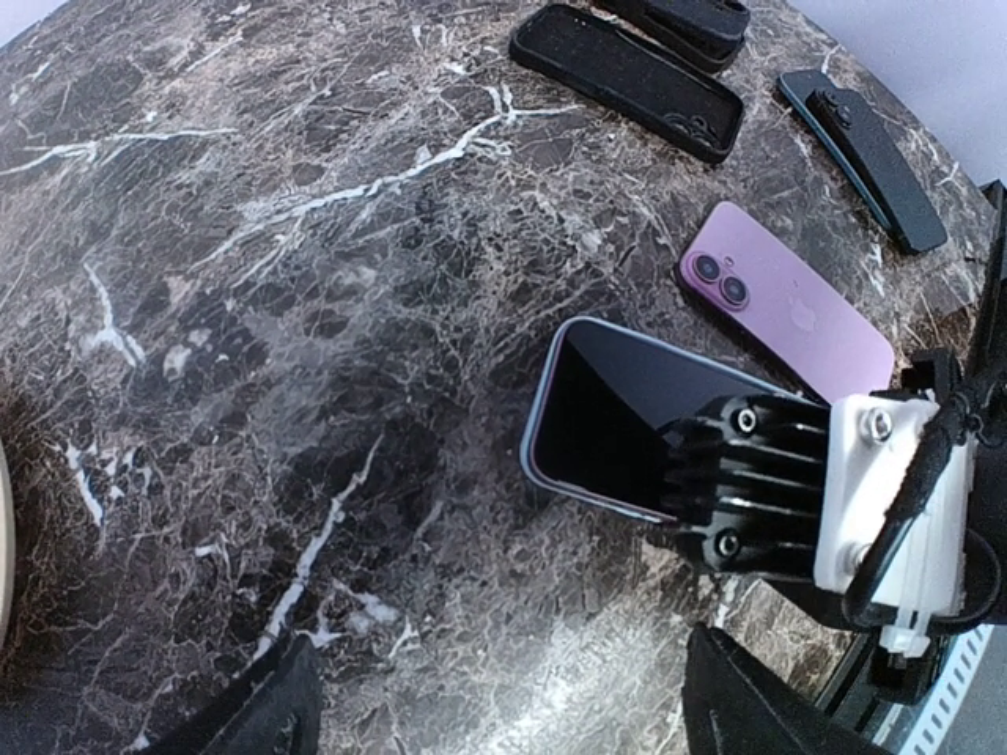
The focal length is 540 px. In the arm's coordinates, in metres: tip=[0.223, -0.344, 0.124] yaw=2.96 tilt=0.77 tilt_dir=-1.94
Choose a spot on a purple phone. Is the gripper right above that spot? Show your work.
Purple phone: at (735, 263)
Going straight down, the gripper lands at: (451, 612)
Error right in the picture ≈ 0.145 m
Error up in the picture ≈ 0.161 m
Picture right, in the arm's axes = (cos(yaw), sin(yaw)) = (cos(2.96), sin(2.96)) = (-0.984, 0.181)
Picture up, in the arm's axes = (-sin(yaw), cos(yaw)) = (-0.181, -0.984)
Move = error right * picture right + error up * picture up = 0.145 * (-0.984, 0.181) + 0.161 * (-0.181, -0.984) = (-0.172, -0.132) m
New position = tip + move = (0.223, -0.344) + (-0.172, -0.132) = (0.051, -0.476) m
Length of the move = sqrt((-0.172)^2 + (-0.132)^2) = 0.217 m
Lined up (within 0.02 m)? 0.217 >= 0.02, so no
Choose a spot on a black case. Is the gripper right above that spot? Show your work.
Black case: at (582, 51)
Going straight down, the gripper lands at: (451, 612)
Error right in the picture ≈ 0.077 m
Error up in the picture ≈ 0.316 m
Picture right, in the arm's axes = (cos(yaw), sin(yaw)) = (cos(2.96), sin(2.96)) = (-0.984, 0.181)
Picture up, in the arm's axes = (-sin(yaw), cos(yaw)) = (-0.181, -0.984)
Move = error right * picture right + error up * picture up = 0.077 * (-0.984, 0.181) + 0.316 * (-0.181, -0.984) = (-0.133, -0.297) m
New position = tip + move = (0.223, -0.344) + (-0.133, -0.297) = (0.090, -0.641) m
Length of the move = sqrt((-0.133)^2 + (-0.297)^2) = 0.325 m
Lined up (within 0.02 m)? 0.325 >= 0.02, so no
